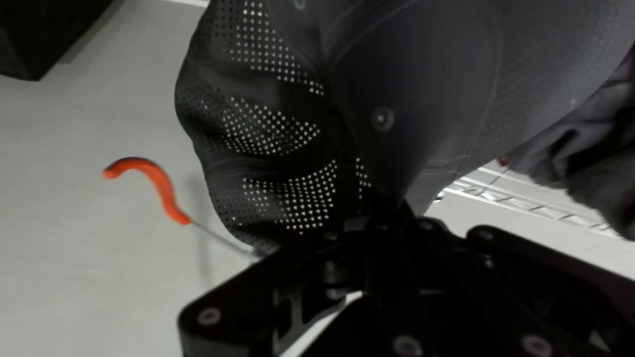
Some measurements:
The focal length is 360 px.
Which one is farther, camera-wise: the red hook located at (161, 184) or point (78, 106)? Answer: point (78, 106)
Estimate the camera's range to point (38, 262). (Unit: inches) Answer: 29.4 in
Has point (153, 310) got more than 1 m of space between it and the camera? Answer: no
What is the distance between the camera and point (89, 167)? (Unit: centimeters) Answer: 89.3 cm
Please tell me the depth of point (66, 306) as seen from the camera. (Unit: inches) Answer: 27.7 in
